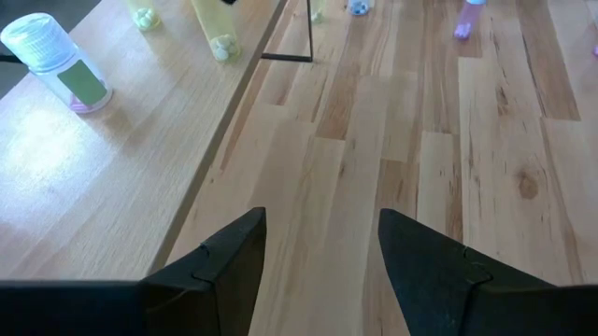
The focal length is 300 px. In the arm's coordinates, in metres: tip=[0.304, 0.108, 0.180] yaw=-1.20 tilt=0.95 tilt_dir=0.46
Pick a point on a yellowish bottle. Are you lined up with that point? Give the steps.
Yellowish bottle: at (225, 36)
Spot straight below the gripper: (337, 313)
Error right in the picture ≈ -0.078 m
Error up in the picture ≈ 0.184 m
Picture right, in the arm's axes = (cos(yaw), sin(yaw)) = (cos(-1.20), sin(-1.20)) = (0.362, -0.932)
Picture up, in the arm's axes = (-sin(yaw), cos(yaw)) = (0.932, 0.362)
Move = error right × picture right + error up × picture up = -0.078 × (0.362, -0.932) + 0.184 × (0.932, 0.362) = (0.143, 0.139) m
Goal = tip + move = (0.304, 0.108) + (0.143, 0.139) = (0.447, 0.247) m
Length of the move = √(0.143² + 0.139²) = 0.199 m
Lined up (within 0.02 m)? 0.199 ≥ 0.02, so no
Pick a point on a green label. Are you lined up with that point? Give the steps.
Green label: at (79, 79)
Spot straight below the gripper: (337, 313)
Error right in the picture ≈ -0.166 m
Error up in the picture ≈ 0.122 m
Picture right, in the arm's axes = (cos(yaw), sin(yaw)) = (cos(-1.20), sin(-1.20)) = (0.362, -0.932)
Picture up, in the arm's axes = (-sin(yaw), cos(yaw)) = (0.932, 0.362)
Move = error right × picture right + error up × picture up = -0.166 × (0.362, -0.932) + 0.122 × (0.932, 0.362) = (0.054, 0.199) m
Goal = tip + move = (0.304, 0.108) + (0.054, 0.199) = (0.358, 0.307) m
Length of the move = √(0.054² + 0.199²) = 0.206 m
Lined up (within 0.02 m)? 0.206 ≥ 0.02, so no
